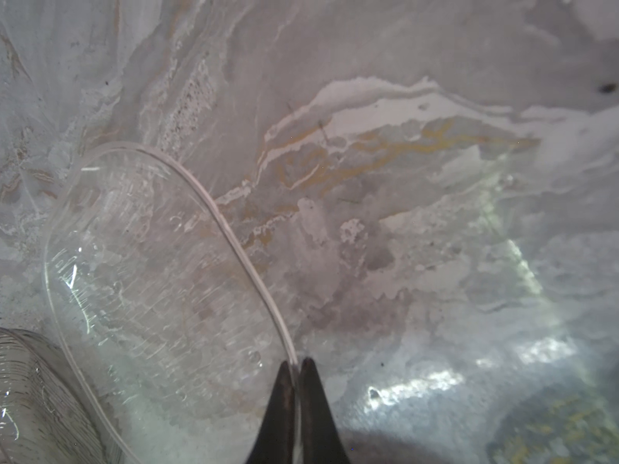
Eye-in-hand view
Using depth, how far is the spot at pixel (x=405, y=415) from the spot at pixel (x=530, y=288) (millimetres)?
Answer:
Estimated: 63 millimetres.
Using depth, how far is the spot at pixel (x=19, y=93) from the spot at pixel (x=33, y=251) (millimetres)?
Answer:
Estimated: 94 millimetres.
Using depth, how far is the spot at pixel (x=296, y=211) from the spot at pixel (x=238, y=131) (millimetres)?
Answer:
Estimated: 38 millimetres.
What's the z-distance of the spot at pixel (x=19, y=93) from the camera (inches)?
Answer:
Its depth is about 5.5 inches.
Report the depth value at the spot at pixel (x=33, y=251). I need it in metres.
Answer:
It's 0.167 metres away.
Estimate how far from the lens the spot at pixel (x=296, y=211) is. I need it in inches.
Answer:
I'd estimate 4.0 inches.
